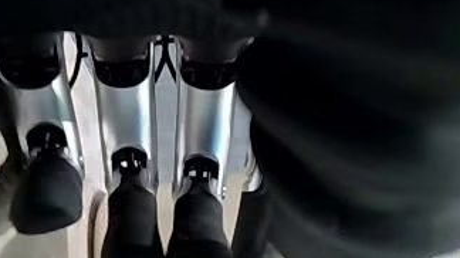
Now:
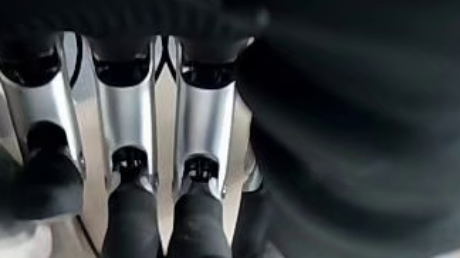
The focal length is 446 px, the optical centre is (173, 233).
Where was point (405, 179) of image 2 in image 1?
on the gripper
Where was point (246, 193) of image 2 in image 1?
on the gripper
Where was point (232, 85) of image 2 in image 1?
on the gripper
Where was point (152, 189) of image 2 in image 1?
on the gripper
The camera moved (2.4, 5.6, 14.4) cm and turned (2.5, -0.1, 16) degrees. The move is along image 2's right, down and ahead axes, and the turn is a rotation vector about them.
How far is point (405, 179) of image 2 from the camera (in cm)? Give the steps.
In image 1: it moves with the camera, so can't triangulate
Estimated depth ≈ 6.0 cm
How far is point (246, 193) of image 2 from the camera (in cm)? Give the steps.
In image 1: it moves with the camera, so can't triangulate
Estimated depth ≈ 12.0 cm
